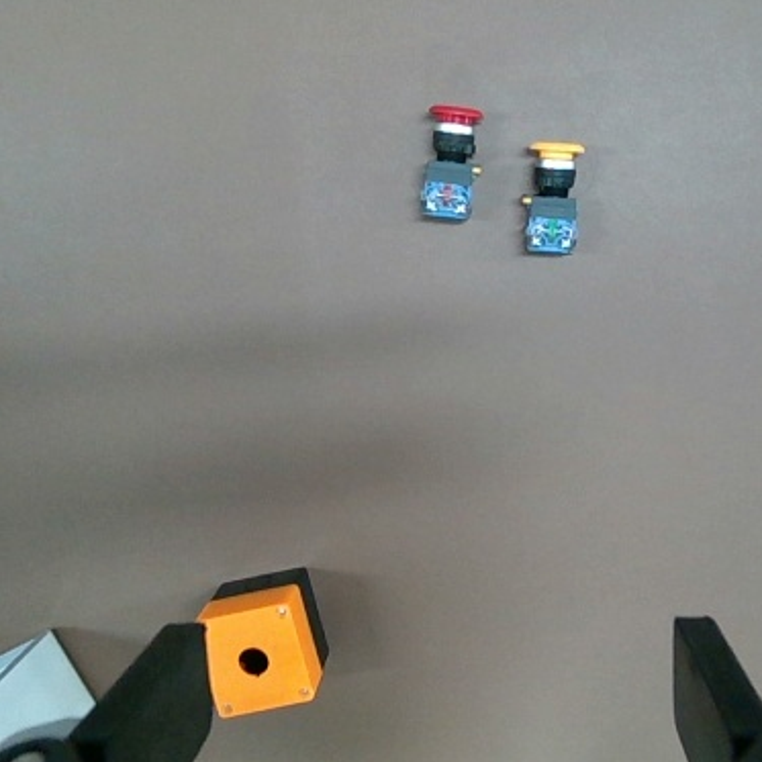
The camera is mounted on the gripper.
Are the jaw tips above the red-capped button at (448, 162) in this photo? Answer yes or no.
no
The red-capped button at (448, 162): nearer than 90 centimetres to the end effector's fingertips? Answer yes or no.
yes
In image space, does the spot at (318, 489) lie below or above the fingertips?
above
